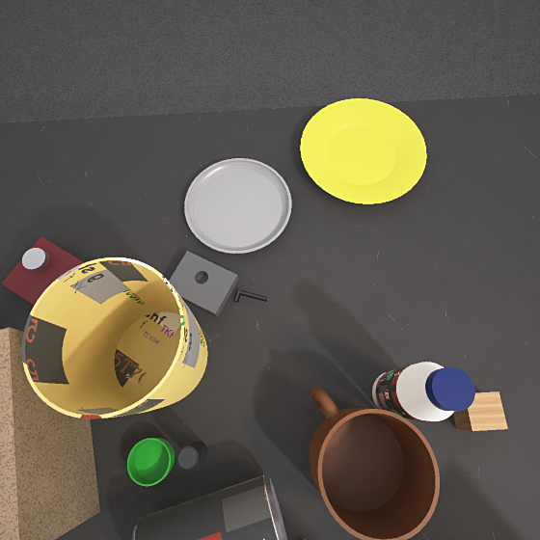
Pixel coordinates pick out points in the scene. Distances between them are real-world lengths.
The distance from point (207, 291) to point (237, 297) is 1.4 inches.
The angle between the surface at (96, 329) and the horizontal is 86 degrees.
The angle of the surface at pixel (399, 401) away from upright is 1 degree.
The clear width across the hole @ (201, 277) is 0.6 inches.
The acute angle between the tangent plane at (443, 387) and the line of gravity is 90 degrees.
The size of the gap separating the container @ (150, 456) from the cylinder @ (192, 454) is 0.5 inches.
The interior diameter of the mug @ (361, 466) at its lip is 3.5 inches.
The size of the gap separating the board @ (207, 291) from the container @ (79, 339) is 0.5 inches.
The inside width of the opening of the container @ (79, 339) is 4.4 inches.
